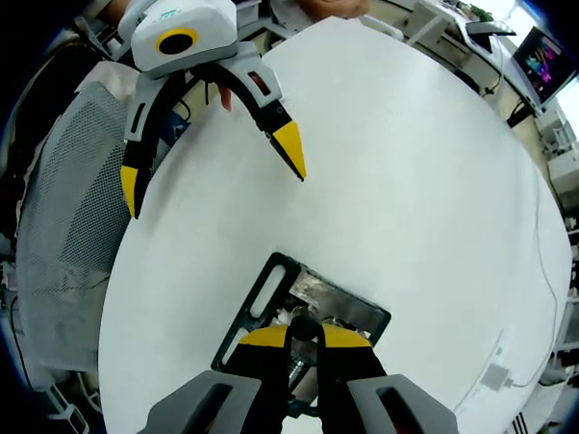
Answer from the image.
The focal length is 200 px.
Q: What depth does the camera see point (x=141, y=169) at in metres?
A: 0.139 m.
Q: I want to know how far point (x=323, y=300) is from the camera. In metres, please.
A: 0.140 m.
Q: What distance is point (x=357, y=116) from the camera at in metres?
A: 0.223 m.
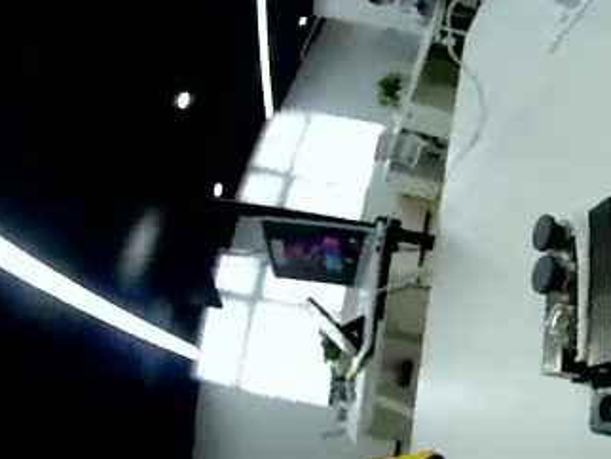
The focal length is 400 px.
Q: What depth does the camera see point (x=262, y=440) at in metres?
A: 3.974 m.
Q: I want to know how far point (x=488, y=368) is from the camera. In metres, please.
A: 0.344 m.
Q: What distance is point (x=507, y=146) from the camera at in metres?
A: 0.443 m.
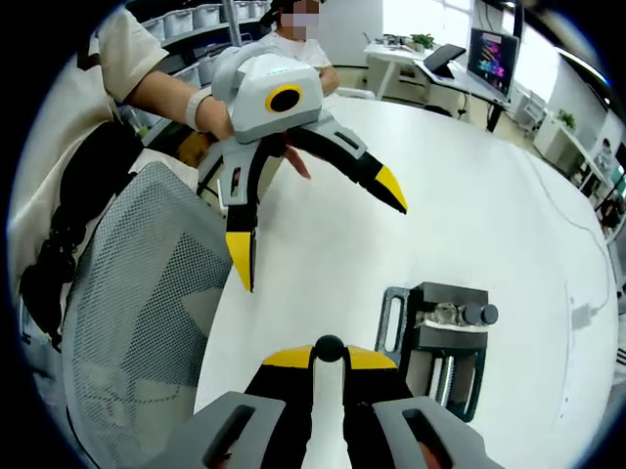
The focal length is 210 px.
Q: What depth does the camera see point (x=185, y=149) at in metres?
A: 1.083 m.
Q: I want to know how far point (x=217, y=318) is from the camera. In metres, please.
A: 0.211 m.
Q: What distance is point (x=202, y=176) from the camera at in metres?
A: 1.249 m.
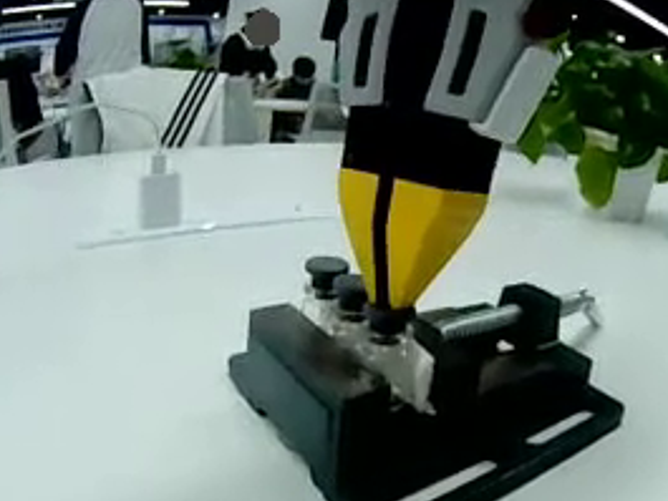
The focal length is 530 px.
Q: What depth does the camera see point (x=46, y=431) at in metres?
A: 0.204 m.
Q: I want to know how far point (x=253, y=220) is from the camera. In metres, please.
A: 0.535 m.
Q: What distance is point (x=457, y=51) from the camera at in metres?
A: 0.146 m.
